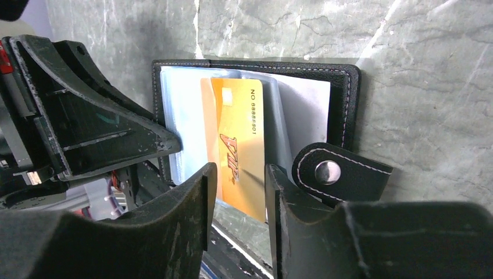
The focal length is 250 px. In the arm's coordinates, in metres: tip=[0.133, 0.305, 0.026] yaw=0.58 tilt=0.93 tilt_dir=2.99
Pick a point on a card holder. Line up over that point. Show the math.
Card holder: at (341, 75)
Spot straight below the gripper: (247, 167)
Error right in the picture ≈ 0.051 m
Error up in the picture ≈ 0.056 m
Picture right, in the arm's axes = (cos(yaw), sin(yaw)) = (cos(0.58), sin(0.58)) = (0.836, 0.548)
Picture up, in the arm's axes = (-sin(yaw), cos(yaw)) = (-0.548, 0.836)
Move = error right × picture right + error up × picture up = 0.051 × (0.836, 0.548) + 0.056 × (-0.548, 0.836) = (0.012, 0.075) m
Target = tip + move = (0.133, 0.305) + (0.012, 0.075) = (0.145, 0.380) m
Distance to move = √(0.012² + 0.075²) = 0.076 m
Already lined up (within 0.02 m)? 0.076 ≥ 0.02, so no
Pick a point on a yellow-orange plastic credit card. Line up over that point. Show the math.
Yellow-orange plastic credit card: at (238, 93)
Spot straight below the gripper: (247, 167)
Error right in the picture ≈ -0.004 m
Error up in the picture ≈ 0.045 m
Picture right, in the arm's axes = (cos(yaw), sin(yaw)) = (cos(0.58), sin(0.58)) = (0.836, 0.548)
Picture up, in the arm's axes = (-sin(yaw), cos(yaw)) = (-0.548, 0.836)
Move = error right × picture right + error up × picture up = -0.004 × (0.836, 0.548) + 0.045 × (-0.548, 0.836) = (-0.028, 0.035) m
Target = tip + move = (0.133, 0.305) + (-0.028, 0.035) = (0.105, 0.340) m
Distance to move = √((-0.028)² + 0.035²) = 0.045 m
Already lined up (within 0.02 m)? 0.045 ≥ 0.02, so no
